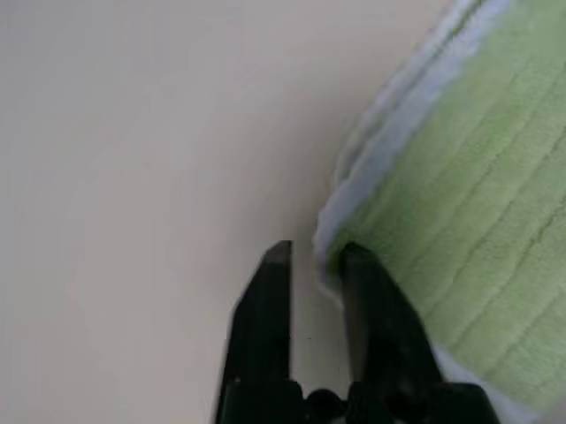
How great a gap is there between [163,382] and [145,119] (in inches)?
6.74

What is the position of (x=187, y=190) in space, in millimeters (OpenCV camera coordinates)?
(-59, -16, 216)

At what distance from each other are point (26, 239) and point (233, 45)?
8.91 inches

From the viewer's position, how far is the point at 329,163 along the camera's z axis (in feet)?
0.591

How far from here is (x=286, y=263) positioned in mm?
110

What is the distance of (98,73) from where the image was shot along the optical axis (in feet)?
0.826

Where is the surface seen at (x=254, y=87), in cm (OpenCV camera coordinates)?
(-1.6, -7.4, 20.0)

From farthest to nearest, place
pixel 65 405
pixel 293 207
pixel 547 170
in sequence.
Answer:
pixel 65 405
pixel 293 207
pixel 547 170

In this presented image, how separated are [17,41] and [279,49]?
0.813 ft

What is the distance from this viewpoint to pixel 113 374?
0.779 ft

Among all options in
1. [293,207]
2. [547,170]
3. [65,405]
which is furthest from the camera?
[65,405]

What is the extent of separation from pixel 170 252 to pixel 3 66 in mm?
241

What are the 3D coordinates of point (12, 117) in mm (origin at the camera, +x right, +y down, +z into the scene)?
(-228, -83, 292)

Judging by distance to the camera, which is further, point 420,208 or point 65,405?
point 65,405

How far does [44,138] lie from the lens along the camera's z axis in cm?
27.4

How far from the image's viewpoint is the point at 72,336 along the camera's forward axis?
0.255 m

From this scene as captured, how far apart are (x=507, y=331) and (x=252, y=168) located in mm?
143

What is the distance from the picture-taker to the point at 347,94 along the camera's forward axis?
0.178 meters

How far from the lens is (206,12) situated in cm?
21.5

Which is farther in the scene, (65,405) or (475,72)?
(65,405)

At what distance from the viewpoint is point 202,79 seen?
0.215 meters

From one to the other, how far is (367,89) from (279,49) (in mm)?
57

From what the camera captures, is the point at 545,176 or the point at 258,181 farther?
the point at 258,181
